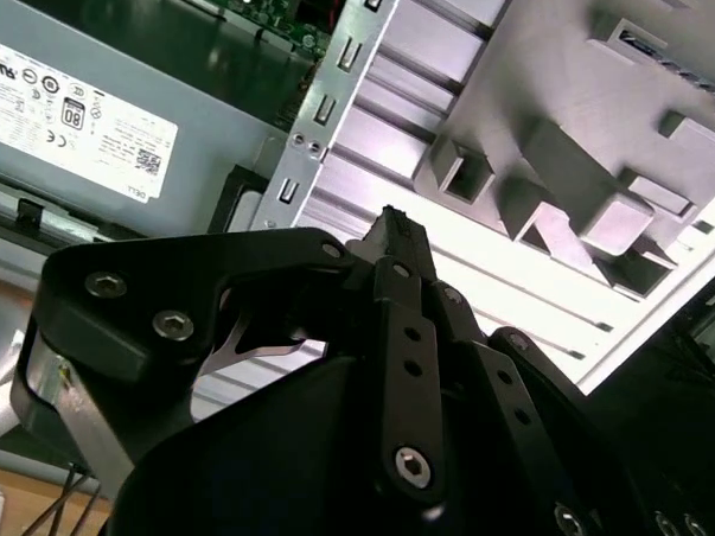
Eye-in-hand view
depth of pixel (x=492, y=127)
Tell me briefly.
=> Close to 34.0 cm.
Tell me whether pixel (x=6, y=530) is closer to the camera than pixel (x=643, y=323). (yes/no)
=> No
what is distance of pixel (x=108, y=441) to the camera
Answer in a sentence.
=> Pixel (x=108, y=441) sits about 7.0 cm away.
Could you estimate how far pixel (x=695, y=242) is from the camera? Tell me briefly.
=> Close to 38.8 cm.
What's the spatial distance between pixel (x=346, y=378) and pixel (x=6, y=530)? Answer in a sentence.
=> I get 114.6 cm.
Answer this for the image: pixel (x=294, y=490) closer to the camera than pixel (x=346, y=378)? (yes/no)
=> Yes
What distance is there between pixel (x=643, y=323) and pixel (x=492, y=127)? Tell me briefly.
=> ~24.8 cm
